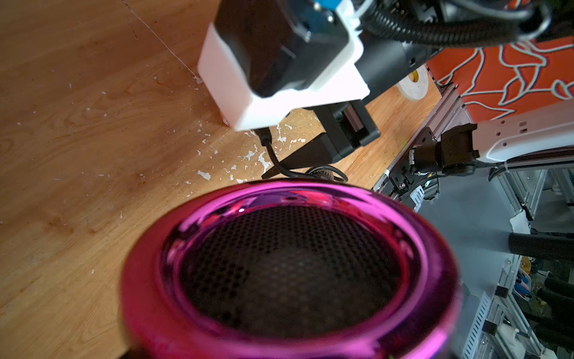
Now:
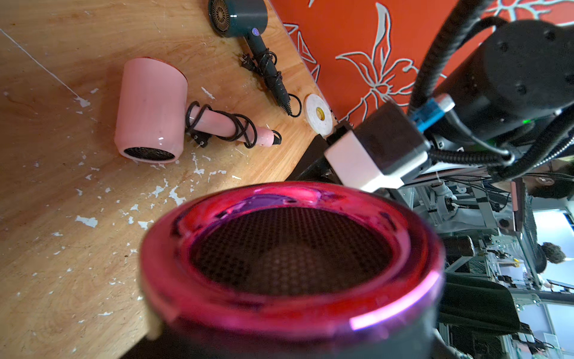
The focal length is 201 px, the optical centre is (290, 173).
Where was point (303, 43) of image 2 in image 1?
out of view
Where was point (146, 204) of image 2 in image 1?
[241, 165]
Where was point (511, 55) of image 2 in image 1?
moved
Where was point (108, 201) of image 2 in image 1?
[216, 161]
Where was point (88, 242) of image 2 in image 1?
[205, 190]
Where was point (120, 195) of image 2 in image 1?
[224, 156]
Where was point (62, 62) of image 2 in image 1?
[184, 48]
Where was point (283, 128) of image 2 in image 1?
hidden
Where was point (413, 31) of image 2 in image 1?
out of view
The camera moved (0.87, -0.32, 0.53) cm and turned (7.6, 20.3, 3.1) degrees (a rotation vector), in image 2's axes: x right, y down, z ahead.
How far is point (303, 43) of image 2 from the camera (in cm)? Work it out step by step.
Match in image 1: out of view, so can't triangulate
Estimated depth ≈ 69.4 cm
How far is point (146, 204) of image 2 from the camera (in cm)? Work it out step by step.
Match in image 1: (241, 165)
Lens distortion: small
With the camera's turn undone = (241, 165) rotated by (-7.6, -20.3, -3.1) degrees = (154, 198)
Shift in x = 154 − 146 = 8 px, too small to triangulate
Estimated depth ≈ 27.5 cm
